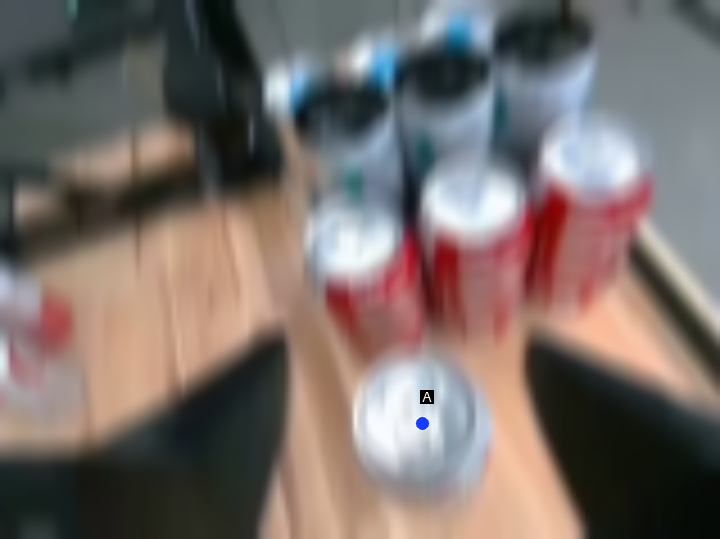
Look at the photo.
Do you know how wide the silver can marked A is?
The silver can marked A: about 0.060 metres.
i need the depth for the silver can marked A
It's roughly 0.210 metres from the lens.
